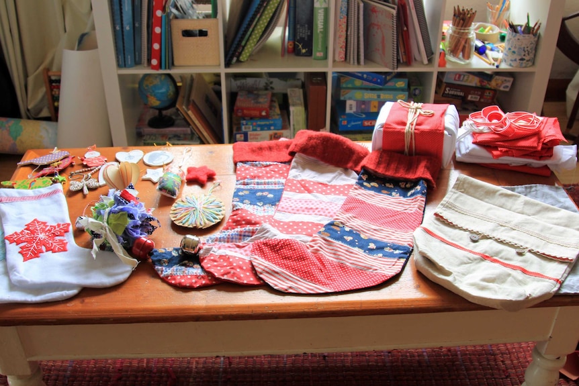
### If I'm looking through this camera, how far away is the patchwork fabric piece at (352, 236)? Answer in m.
1.84 metres.

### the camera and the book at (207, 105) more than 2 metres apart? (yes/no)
Yes.

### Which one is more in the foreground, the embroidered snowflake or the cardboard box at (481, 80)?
The embroidered snowflake.

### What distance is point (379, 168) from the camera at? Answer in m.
2.01 metres.

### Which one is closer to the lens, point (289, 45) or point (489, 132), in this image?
Point (489, 132).

